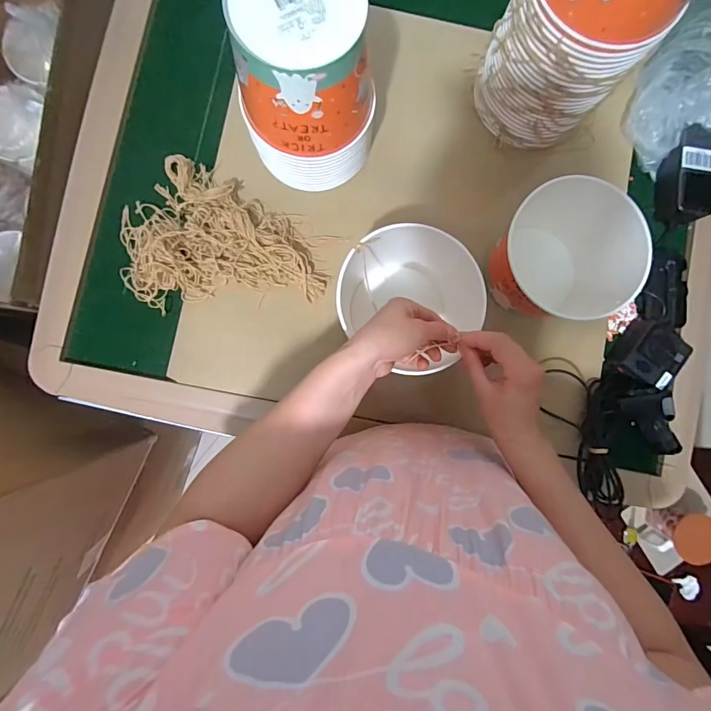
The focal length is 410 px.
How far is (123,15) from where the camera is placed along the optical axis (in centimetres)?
56.8

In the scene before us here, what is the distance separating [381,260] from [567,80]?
29.6cm

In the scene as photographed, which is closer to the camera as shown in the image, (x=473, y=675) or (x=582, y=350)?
(x=473, y=675)

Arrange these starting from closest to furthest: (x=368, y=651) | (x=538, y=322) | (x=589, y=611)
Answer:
(x=368, y=651)
(x=589, y=611)
(x=538, y=322)

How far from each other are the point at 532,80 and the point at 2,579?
90.2 centimetres

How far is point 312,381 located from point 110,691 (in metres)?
0.23

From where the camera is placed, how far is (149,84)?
0.57 meters

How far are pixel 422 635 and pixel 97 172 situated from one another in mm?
654

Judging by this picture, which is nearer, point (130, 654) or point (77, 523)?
point (130, 654)

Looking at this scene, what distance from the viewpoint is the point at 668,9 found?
0.36 meters

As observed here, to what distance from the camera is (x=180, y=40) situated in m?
0.57

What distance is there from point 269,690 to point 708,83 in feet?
2.66

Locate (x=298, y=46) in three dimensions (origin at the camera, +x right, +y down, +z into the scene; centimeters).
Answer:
(-5.2, -28.3, 36.0)

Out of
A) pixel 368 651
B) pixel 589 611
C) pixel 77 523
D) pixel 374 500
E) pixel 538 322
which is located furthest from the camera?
pixel 77 523

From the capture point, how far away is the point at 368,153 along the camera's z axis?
580 mm

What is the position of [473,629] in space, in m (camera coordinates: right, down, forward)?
(0.065, 0.149, 0.234)

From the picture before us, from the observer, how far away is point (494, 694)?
0.21 m

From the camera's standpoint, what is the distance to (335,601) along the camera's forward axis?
0.761 feet

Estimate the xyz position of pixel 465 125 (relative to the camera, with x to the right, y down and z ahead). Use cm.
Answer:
(16.2, -33.8, 57.9)

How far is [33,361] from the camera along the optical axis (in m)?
0.57

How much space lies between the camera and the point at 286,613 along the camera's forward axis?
22.7 centimetres

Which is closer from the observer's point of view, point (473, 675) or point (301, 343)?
point (473, 675)

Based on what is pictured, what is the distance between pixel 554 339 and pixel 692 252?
252mm
